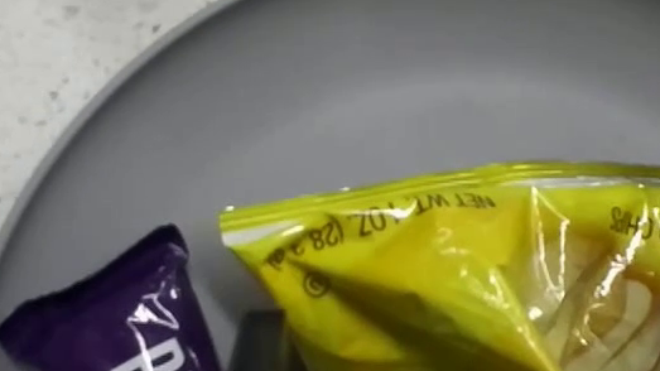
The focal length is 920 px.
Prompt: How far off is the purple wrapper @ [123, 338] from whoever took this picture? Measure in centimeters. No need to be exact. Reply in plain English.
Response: The purple wrapper @ [123, 338] is at a depth of 22 centimeters.

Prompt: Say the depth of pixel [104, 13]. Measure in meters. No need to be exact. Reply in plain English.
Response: The estimated depth of pixel [104, 13] from the camera is 0.24 meters.

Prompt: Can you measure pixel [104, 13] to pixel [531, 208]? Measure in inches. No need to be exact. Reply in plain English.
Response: Measured in 3D, the distance from pixel [104, 13] to pixel [531, 208] is 5 inches.

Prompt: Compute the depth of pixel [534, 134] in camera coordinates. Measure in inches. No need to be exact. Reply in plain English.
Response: The range from the camera to pixel [534, 134] is 10 inches.

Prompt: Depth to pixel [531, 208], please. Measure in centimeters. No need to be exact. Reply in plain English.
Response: The camera sees pixel [531, 208] at a depth of 21 centimeters.

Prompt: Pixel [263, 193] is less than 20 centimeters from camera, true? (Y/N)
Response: N

